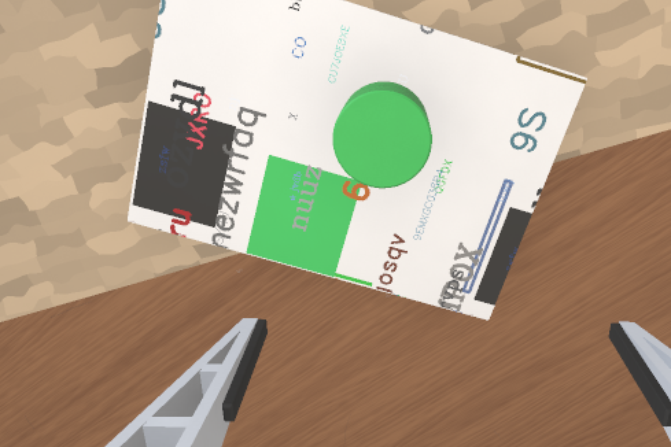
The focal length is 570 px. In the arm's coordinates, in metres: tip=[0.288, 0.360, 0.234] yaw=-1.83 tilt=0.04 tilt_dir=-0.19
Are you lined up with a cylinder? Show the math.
Cylinder: at (383, 135)
Spot straight below the gripper: (418, 167)
Error right in the picture ≈ -0.016 m
Error up in the picture ≈ 0.022 m
Picture right, in the arm's axes = (cos(yaw), sin(yaw)) = (cos(-1.83), sin(-1.83)) = (-0.256, -0.967)
Picture up, in the arm's axes = (-sin(yaw), cos(yaw)) = (0.967, -0.256)
Move = error right × picture right + error up × picture up = -0.016 × (-0.256, -0.967) + 0.022 × (0.967, -0.256) = (0.025, 0.010) m
Goal = tip + move = (0.288, 0.360) + (0.025, 0.010) = (0.313, 0.370) m
Distance to move = √(0.025² + 0.010²) = 0.027 m
Lined up (within 0.02 m)? 0.027 ≥ 0.02, so no
